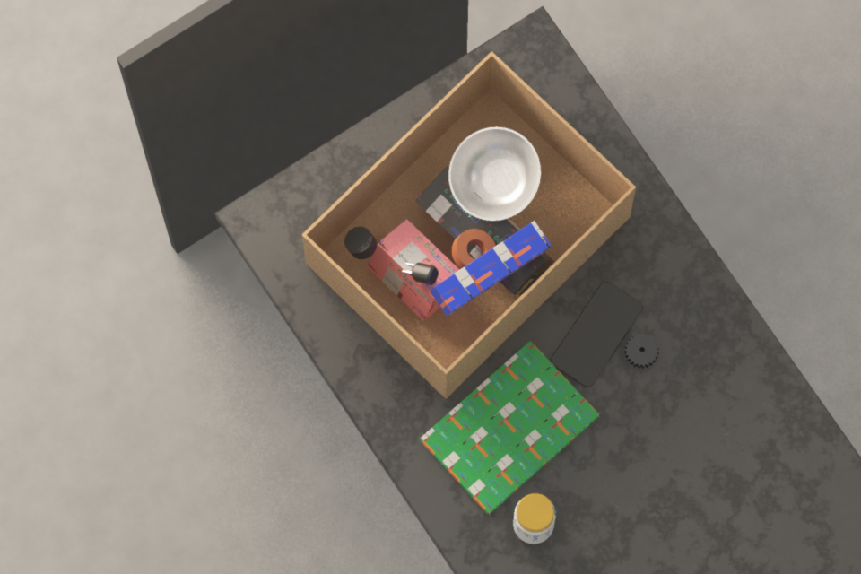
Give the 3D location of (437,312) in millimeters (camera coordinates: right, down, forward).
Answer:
(10, 39, 5250)

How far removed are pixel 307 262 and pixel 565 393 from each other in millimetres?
440

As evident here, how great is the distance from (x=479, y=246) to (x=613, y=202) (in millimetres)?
234

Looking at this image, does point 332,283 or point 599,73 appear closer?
point 332,283

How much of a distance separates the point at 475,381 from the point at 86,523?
3.741 ft

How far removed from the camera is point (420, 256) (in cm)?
518.8

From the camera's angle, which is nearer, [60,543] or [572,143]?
[572,143]

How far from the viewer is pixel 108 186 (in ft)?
20.518

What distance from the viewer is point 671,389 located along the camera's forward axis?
5.223 meters

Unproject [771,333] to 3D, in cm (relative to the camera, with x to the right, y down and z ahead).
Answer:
(51.7, 7.0, 524.4)

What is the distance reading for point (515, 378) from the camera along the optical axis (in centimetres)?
521.1

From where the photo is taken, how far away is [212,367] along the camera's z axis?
242.98 inches

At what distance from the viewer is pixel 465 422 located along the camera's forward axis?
17.042 feet

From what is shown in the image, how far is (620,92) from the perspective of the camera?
6295 mm

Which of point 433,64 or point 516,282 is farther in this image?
point 433,64

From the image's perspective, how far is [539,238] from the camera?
5143mm

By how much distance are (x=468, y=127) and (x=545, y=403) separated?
0.451 metres
